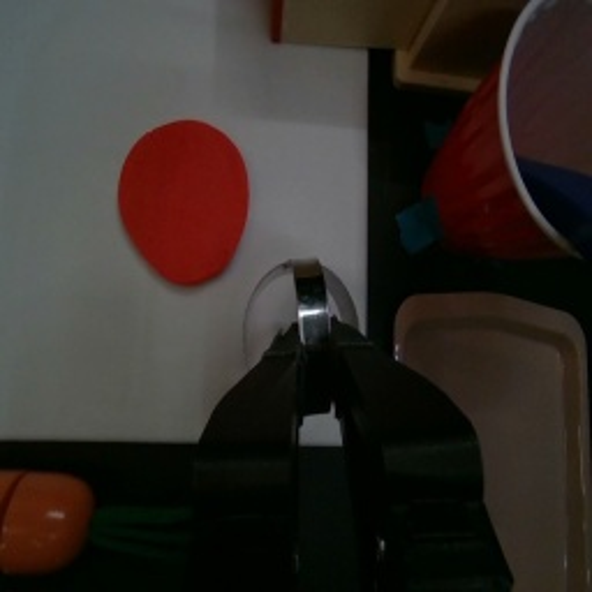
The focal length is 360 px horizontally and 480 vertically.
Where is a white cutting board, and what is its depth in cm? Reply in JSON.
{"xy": [95, 348], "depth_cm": 21.3}
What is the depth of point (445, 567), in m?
0.064
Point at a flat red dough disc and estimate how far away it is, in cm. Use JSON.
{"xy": [183, 202], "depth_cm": 21.8}
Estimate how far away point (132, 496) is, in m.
0.208
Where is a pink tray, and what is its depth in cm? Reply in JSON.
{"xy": [496, 382], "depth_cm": 24.0}
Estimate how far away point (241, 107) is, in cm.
23.5
